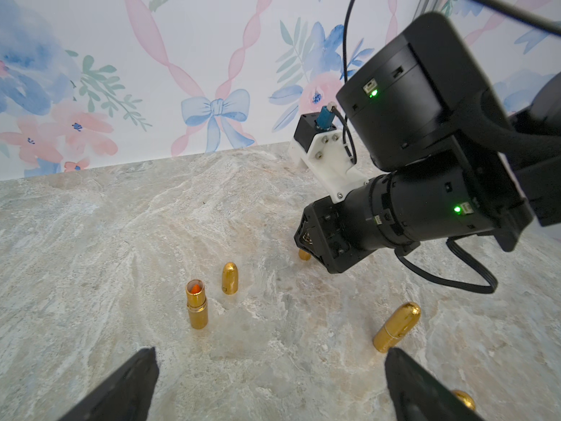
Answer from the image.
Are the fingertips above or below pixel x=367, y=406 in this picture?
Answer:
above
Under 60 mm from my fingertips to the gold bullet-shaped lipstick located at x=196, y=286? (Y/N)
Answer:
N
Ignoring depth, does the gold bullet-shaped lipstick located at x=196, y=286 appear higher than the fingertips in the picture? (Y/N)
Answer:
Y
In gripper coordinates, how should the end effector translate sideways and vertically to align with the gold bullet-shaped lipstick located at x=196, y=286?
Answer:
left 70 mm; down 66 mm
